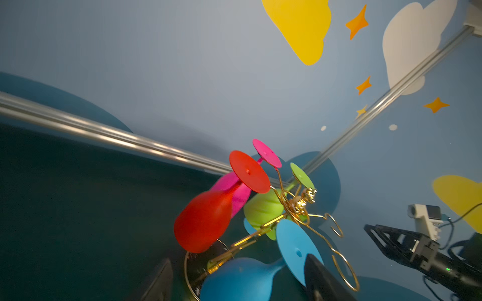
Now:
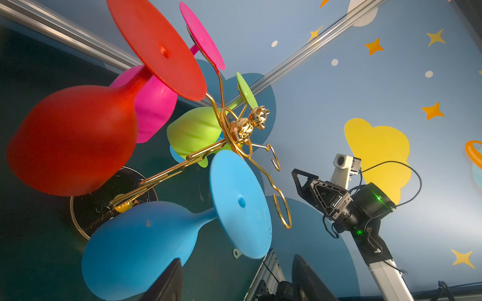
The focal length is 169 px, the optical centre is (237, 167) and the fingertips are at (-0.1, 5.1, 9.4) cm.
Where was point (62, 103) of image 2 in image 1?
[200, 200]
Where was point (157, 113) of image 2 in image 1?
[239, 198]
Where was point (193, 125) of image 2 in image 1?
[262, 203]
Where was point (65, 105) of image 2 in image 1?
[201, 201]
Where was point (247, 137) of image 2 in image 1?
[303, 209]
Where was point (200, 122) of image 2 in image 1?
[267, 201]
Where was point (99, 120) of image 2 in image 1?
[216, 208]
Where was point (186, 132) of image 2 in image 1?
[257, 209]
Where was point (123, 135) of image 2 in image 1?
[225, 214]
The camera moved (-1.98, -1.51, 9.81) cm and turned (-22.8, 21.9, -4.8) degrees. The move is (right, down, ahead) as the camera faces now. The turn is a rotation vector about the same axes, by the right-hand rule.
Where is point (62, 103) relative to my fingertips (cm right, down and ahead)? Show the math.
In image 1: (200, 200)
Lens distortion: small
With the camera's turn undone = (200, 200) rotated by (22.8, -21.9, 4.8) degrees = (120, 124)
Disparity in x = 120 - 62 = 58 px
Pixels from centre = 120 - 237 = -117 px
Depth = (focal length × move right - pixels from centre × move ahead) / disparity = (169 × (-1.98) - (-117) × 9.81) / 58 = (-334.62 - (-1147.77)) / 58 = 813.15 / 58 = 14.0 cm
Right of the camera ≈ -14.4 cm
Down from the camera ≈ -5.0 cm
Offset = (right, down, depth) - fingertips = (-14.4, -5.0, 14.0) - (-0.1, 5.1, 9.4) = (-14.3, -10.1, 4.6) cm
Would the fingertips close on that exact spot? no
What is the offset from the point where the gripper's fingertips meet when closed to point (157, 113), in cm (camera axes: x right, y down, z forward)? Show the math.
In image 1: (239, 198)
Lens distortion: small
With the camera's turn undone = (239, 198) rotated by (22.8, -21.9, 4.8) degrees = (170, 126)
Disparity in x = 170 - 157 = 13 px
Pixels from centre = 170 - 237 = -67 px
Depth = (focal length × move right - pixels from centre × move ahead) / disparity = (169 × (-1.98) - (-67) × 9.81) / 13 = (-334.62 - (-657.27)) / 13 = 322.65 / 13 = 24.8 cm
Right of the camera ≈ -11.7 cm
Down from the camera ≈ -7.4 cm
Offset = (right, down, depth) - fingertips = (-11.7, -7.4, 24.8) - (-0.1, 5.1, 9.4) = (-11.6, -12.5, 15.4) cm
Would the fingertips close on that exact spot? no
